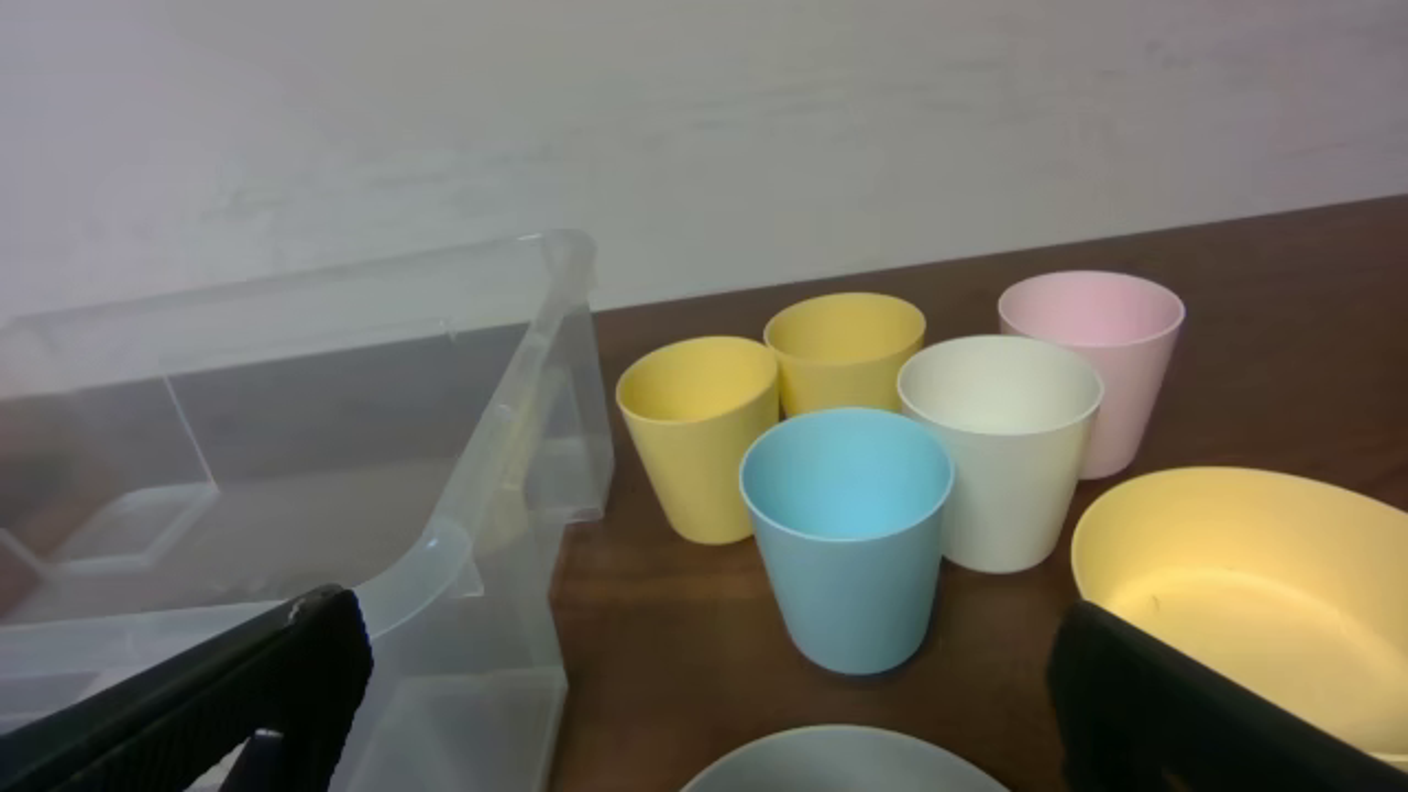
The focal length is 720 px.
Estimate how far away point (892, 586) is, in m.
0.237
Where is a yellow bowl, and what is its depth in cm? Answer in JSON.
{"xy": [1244, 559], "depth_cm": 27.6}
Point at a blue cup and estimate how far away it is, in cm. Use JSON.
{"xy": [848, 469], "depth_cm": 28.7}
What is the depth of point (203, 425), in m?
0.450
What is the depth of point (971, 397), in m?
0.319
